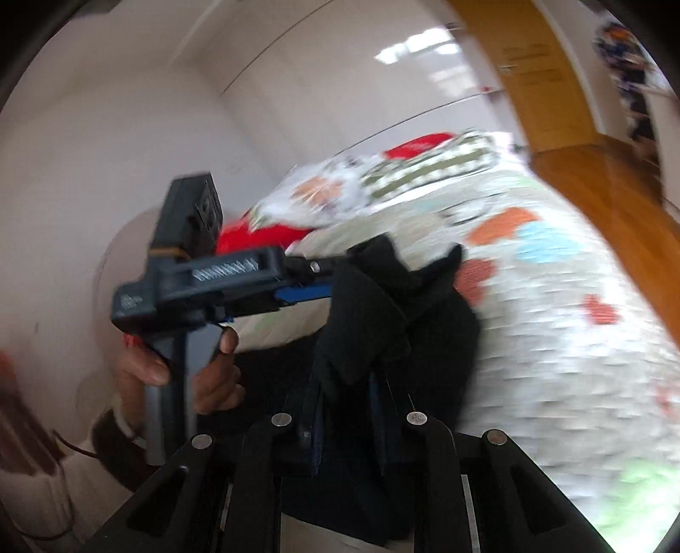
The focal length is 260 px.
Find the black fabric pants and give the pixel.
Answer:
[395,323]

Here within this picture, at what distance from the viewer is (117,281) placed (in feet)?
3.831

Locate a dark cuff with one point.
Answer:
[115, 443]

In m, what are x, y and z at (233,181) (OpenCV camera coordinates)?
(-0.961, -1.065, 2.018)

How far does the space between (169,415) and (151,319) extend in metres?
0.069

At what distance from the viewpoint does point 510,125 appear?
5.500 feet

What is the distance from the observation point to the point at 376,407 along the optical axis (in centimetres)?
8.9

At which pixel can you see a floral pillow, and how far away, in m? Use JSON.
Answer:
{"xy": [319, 192], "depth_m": 0.821}

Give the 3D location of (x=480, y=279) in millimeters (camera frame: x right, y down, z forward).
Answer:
(155, -24, 265)

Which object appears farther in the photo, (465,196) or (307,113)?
(307,113)

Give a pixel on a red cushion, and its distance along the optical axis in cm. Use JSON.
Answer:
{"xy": [255, 238], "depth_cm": 88.0}

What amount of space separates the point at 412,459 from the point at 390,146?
7.464ft

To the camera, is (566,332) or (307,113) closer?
(566,332)

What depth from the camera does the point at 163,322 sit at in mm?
133

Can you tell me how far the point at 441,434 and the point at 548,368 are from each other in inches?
5.85

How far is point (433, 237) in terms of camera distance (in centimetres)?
40.1

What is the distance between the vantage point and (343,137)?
6.373 feet

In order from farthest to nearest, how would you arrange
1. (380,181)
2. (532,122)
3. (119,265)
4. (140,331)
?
(532,122) → (119,265) → (380,181) → (140,331)

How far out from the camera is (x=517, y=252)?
10.14 inches

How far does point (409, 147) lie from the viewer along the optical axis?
101.7 cm

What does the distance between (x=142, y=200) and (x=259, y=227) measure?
4.082 feet
